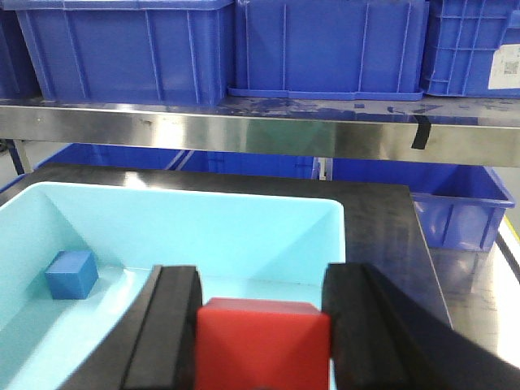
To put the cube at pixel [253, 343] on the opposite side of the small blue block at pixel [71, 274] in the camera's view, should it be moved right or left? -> left
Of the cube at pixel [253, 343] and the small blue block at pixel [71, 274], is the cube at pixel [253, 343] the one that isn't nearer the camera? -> no
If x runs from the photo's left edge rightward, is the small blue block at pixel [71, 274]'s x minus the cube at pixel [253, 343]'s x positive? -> no
